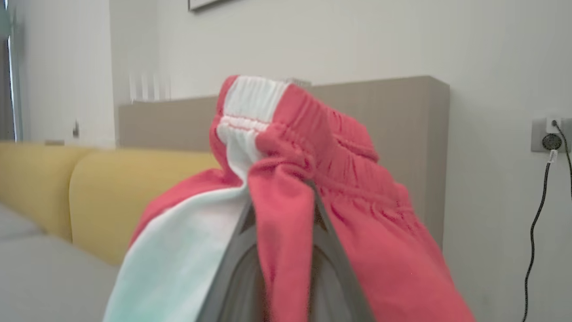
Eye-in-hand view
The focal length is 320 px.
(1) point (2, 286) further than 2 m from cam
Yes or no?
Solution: No.
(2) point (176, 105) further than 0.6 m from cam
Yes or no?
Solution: Yes.
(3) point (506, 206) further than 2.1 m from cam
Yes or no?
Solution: No.
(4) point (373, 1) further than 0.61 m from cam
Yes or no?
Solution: Yes.
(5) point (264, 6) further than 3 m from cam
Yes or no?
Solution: No.
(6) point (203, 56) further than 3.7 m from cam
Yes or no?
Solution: No.
